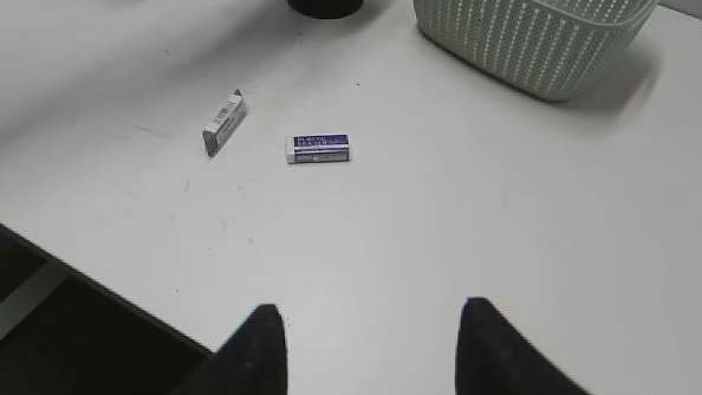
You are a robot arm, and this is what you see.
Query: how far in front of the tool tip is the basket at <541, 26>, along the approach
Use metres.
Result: 0.366 metres.
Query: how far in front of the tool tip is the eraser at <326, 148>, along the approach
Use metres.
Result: 0.325 metres.
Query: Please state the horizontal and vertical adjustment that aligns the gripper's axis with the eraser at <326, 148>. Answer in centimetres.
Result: 3.1 centimetres left / 5.4 centimetres down.
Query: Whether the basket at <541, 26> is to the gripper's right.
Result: Yes.
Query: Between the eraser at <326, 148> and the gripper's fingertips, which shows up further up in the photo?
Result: The eraser at <326, 148>.
